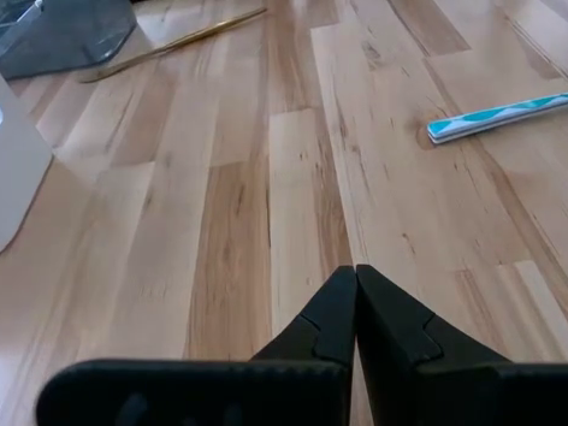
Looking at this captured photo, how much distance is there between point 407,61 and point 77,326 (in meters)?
0.29

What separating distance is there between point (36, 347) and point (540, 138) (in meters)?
0.30

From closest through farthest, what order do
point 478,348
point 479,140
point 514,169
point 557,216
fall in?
point 478,348 → point 557,216 → point 514,169 → point 479,140

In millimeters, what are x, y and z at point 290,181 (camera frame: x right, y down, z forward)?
(5, -20, 248)

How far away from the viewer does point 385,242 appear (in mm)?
200

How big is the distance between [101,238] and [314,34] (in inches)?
10.69

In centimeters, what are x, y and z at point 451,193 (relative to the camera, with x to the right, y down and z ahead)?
(9.5, -1.1, 21.1)

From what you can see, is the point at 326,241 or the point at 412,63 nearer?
the point at 326,241

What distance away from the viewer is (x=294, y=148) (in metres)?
0.27

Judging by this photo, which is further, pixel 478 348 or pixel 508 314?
pixel 508 314

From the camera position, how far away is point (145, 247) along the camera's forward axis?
23.9 centimetres

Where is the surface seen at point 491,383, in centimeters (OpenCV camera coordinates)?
(2.1, 1.7, 3.7)

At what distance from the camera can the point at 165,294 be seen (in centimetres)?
21.2

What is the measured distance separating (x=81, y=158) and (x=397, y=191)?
24.6cm

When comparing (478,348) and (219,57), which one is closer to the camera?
(478,348)

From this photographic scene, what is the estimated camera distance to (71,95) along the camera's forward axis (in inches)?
15.74

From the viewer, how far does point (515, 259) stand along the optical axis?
0.575 ft

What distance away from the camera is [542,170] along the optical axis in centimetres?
20.6

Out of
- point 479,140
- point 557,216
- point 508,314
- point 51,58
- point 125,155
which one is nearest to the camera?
point 508,314

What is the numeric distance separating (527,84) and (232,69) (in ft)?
0.81

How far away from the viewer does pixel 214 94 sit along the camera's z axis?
0.34 m

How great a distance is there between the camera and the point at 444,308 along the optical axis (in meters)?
0.17

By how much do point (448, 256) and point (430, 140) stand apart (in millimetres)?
92
